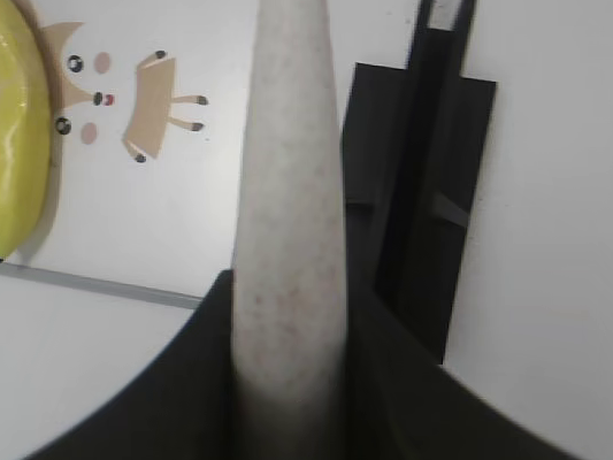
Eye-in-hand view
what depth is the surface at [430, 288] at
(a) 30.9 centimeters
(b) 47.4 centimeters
(a) 30.9 centimeters
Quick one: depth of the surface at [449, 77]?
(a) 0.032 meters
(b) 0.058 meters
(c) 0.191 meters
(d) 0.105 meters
(c) 0.191 meters
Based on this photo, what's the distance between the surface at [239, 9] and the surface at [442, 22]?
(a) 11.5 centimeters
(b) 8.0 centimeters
(a) 11.5 centimeters
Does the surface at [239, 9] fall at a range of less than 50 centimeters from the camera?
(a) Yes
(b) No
(a) Yes
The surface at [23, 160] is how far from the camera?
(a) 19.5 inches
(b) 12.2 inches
(b) 12.2 inches
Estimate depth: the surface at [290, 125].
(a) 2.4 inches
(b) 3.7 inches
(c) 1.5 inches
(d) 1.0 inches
(b) 3.7 inches
